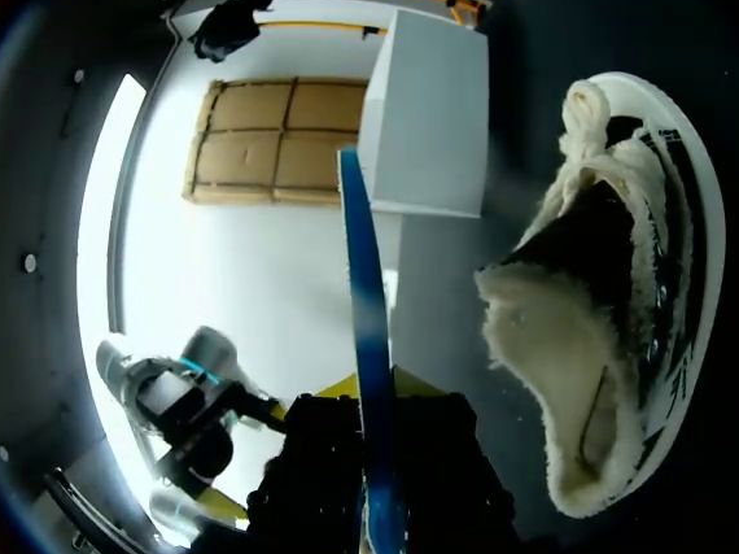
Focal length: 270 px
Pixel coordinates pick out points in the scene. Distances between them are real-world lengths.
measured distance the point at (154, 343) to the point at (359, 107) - 6.5 feet
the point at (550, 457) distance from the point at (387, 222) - 4.9 feet
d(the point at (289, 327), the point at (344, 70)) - 5.4 feet
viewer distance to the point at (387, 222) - 5.1 feet
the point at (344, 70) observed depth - 4.6 feet
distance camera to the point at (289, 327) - 5.1 feet
